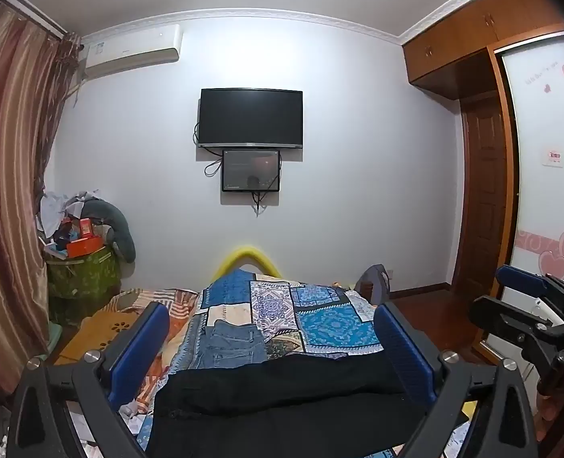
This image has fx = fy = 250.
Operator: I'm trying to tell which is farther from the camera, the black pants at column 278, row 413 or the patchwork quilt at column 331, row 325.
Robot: The patchwork quilt is more distant.
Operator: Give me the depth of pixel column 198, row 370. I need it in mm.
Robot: 502 mm or so.
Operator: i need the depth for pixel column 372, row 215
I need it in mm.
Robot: About 1887 mm.
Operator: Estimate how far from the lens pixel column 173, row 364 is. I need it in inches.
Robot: The depth is 22.0 in.
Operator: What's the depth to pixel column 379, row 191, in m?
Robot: I'd estimate 1.860 m.
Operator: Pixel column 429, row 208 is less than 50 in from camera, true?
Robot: no
